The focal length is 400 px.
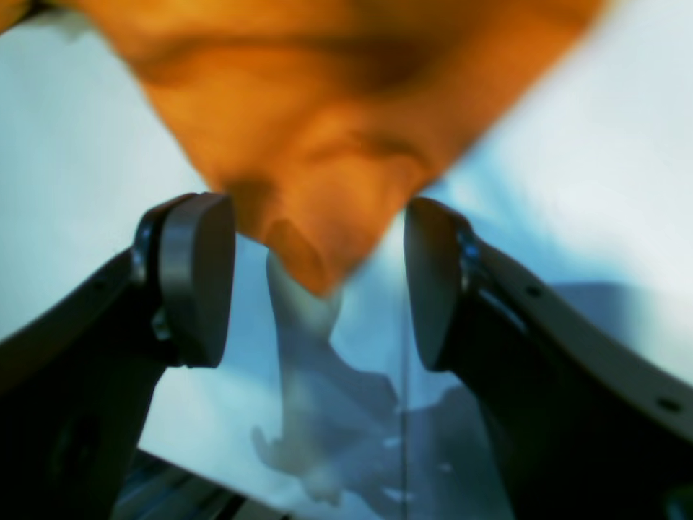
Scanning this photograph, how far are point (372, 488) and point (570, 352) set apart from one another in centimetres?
10.0

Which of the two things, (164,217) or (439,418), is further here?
(439,418)

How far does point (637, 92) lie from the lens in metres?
0.089

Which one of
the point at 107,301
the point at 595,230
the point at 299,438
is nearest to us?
the point at 107,301

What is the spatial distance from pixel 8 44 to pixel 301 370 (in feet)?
0.710

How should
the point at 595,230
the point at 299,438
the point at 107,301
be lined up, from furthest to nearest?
the point at 299,438 > the point at 595,230 > the point at 107,301

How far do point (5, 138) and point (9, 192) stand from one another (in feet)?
0.094

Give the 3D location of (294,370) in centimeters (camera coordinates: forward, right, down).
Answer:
(14.0, -1.9, 4.0)

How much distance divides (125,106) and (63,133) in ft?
0.149

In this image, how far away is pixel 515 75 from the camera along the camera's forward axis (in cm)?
9.8

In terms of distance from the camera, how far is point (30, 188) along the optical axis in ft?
0.632

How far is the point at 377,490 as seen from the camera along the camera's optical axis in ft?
0.439

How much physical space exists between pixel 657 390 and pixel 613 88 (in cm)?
6.7

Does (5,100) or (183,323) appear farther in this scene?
(5,100)

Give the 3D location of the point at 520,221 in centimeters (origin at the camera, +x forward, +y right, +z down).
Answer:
(10.2, 4.3, -1.0)

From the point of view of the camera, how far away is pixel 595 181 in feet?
0.310

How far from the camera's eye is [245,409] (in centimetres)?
15.4

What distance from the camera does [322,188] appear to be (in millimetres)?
125

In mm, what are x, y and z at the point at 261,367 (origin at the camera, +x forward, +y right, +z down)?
(147, -32, 40)

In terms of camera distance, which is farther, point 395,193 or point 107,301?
point 395,193

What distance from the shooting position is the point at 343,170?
12.1 cm

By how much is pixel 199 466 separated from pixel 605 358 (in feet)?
0.558

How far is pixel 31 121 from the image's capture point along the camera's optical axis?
0.183 m
